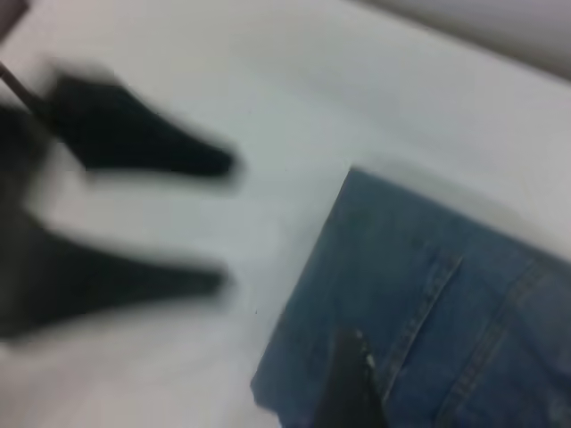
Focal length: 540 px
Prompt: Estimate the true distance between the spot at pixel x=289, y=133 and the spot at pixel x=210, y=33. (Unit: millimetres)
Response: 190 millimeters

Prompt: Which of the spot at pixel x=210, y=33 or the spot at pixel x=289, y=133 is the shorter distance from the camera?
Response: The spot at pixel x=289, y=133

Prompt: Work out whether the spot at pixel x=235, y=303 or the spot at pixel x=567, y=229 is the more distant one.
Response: The spot at pixel x=235, y=303

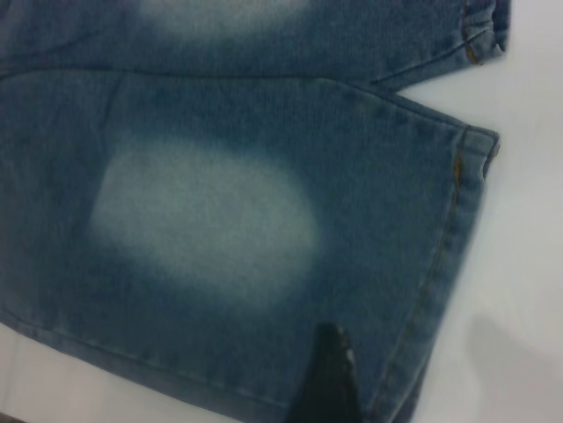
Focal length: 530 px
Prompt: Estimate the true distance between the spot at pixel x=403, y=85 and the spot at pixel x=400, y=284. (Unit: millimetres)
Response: 116 millimeters

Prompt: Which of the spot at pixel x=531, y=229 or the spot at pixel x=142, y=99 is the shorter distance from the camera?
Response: The spot at pixel x=531, y=229

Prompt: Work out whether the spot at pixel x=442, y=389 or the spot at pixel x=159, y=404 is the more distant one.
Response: The spot at pixel x=159, y=404

